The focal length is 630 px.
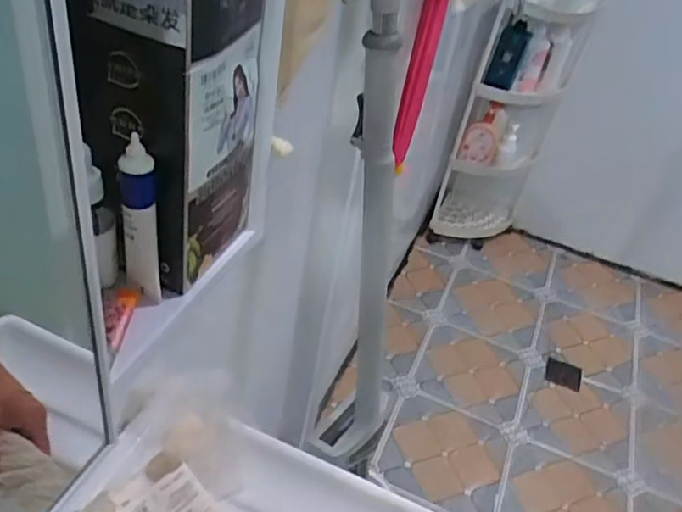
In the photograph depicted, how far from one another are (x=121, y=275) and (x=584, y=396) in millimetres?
1630

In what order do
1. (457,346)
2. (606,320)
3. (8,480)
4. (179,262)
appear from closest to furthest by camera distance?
(179,262), (8,480), (457,346), (606,320)

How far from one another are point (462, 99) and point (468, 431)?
0.954 meters

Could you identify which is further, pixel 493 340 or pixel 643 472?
pixel 493 340

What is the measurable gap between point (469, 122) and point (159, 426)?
1.653m

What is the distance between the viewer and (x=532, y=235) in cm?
234.9

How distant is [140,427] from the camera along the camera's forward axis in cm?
58.0

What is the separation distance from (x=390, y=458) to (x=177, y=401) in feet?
3.316

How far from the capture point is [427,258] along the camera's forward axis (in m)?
2.206

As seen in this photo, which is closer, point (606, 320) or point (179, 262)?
point (179, 262)

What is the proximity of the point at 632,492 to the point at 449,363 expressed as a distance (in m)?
0.551

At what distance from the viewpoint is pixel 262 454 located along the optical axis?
23.64 inches

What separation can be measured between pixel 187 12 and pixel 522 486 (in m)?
1.474

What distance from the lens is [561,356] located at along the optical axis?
6.189 ft

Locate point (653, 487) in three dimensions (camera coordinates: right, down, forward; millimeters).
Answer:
(766, 569, 1550)

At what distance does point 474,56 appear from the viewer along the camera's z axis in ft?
5.713

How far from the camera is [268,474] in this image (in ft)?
1.942

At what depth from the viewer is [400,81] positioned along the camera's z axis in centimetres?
118.0

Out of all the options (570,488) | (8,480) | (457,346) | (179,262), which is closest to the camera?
(179,262)

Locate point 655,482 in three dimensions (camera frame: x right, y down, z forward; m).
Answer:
(0.780, 0.563, 1.569)

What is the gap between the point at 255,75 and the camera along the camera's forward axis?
38.6 cm

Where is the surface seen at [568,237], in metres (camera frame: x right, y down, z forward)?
(0.826, -0.066, 2.293)

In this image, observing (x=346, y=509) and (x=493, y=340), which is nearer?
(x=346, y=509)
